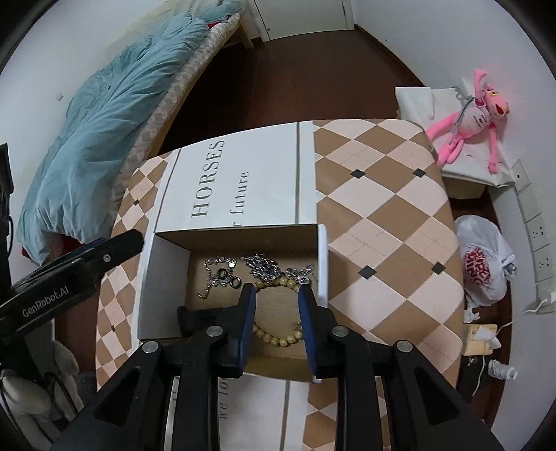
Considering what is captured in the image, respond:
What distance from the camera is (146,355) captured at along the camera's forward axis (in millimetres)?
60

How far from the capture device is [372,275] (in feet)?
0.658

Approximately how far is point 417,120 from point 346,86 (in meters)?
0.623

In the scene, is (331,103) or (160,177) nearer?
(160,177)

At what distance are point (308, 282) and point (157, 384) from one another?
0.176 metres

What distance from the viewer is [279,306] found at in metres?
0.214

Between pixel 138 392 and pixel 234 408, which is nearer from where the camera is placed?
pixel 138 392

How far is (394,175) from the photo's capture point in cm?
22.8

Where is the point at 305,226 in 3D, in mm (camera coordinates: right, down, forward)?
(23, -8, 164)

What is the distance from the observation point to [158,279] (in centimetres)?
20.7

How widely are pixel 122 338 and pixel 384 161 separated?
472 mm

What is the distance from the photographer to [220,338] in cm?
7.6

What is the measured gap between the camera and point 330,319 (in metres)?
0.090

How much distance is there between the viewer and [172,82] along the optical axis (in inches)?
22.04

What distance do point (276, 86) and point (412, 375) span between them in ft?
4.641

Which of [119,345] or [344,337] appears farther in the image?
[119,345]

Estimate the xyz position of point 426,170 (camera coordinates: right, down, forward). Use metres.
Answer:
(0.194, -0.085, 0.217)
